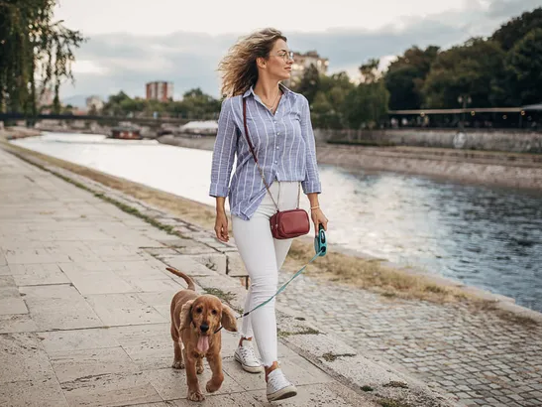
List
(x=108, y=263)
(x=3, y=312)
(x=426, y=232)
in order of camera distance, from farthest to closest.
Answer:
(x=426, y=232) → (x=108, y=263) → (x=3, y=312)

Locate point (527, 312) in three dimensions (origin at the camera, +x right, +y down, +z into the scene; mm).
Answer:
(3143, 1331, 7675)

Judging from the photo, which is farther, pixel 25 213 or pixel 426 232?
pixel 426 232

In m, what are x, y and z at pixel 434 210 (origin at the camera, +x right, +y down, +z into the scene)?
(5.67, 0.26, 21.59)

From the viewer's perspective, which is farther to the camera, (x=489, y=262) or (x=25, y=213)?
(x=489, y=262)

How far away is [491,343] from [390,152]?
134 feet

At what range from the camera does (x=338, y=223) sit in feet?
56.3

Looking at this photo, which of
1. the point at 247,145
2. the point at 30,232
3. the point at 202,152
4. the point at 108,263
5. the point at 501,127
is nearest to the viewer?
the point at 247,145

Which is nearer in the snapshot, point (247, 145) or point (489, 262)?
point (247, 145)

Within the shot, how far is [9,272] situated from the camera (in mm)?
5969

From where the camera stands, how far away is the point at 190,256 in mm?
7088

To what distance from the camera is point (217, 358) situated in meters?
3.23

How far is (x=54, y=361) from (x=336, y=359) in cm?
180

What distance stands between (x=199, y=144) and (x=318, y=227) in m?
75.8

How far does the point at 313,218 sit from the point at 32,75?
16.3 metres

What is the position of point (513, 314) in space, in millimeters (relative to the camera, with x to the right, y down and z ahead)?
(2941, 1340, 7583)

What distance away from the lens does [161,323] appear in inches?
182

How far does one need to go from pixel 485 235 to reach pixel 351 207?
5752 millimetres

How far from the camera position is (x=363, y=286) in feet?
27.8

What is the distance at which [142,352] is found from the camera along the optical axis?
396 cm

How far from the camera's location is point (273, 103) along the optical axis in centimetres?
351

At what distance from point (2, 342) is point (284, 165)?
2228 millimetres

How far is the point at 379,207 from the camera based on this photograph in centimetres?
2183
